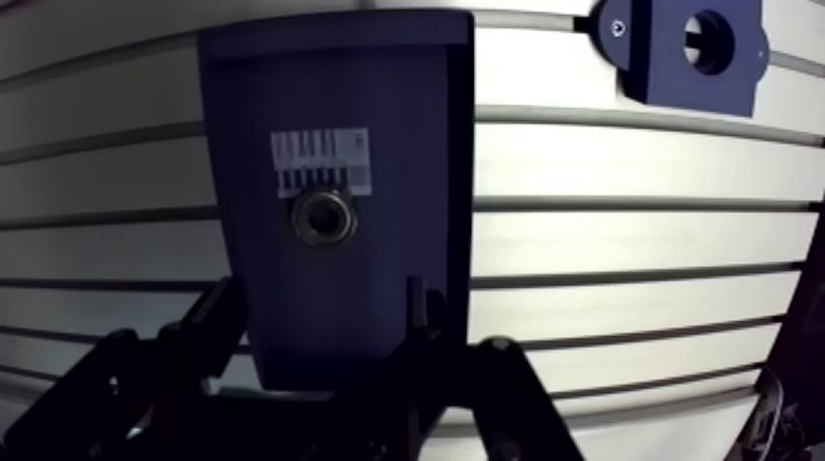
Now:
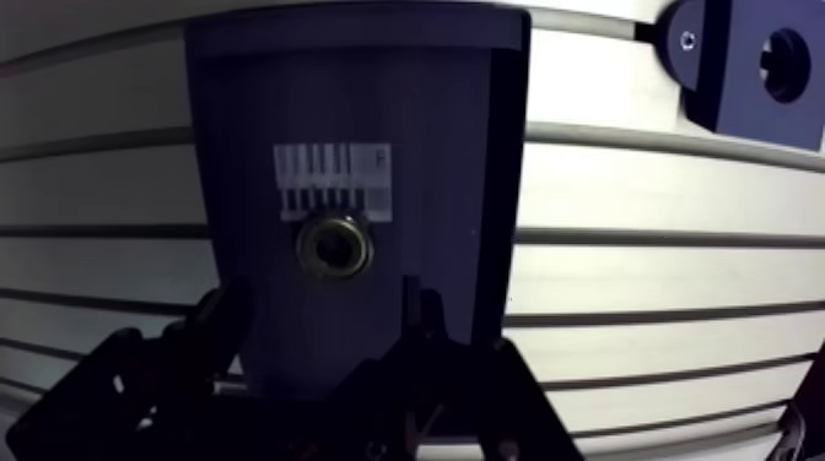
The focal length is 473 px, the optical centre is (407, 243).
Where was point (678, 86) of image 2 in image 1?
[614, 68]
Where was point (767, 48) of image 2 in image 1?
[694, 29]
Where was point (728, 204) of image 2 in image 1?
[673, 171]
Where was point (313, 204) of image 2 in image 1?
[305, 182]
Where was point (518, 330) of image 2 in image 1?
[485, 291]
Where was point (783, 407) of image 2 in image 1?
[758, 370]
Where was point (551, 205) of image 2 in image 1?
[511, 176]
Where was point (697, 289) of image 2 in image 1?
[653, 251]
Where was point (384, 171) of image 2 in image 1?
[363, 151]
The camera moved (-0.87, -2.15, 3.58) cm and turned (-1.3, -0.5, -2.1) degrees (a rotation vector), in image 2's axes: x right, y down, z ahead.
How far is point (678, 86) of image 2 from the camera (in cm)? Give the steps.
In image 1: (614, 68)
Lens distortion: too large to triangulate
Depth by eye ~ 18.0 cm
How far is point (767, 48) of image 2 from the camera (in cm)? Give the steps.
In image 1: (694, 29)
Lens distortion: too large to triangulate
Depth by eye ~ 16.6 cm
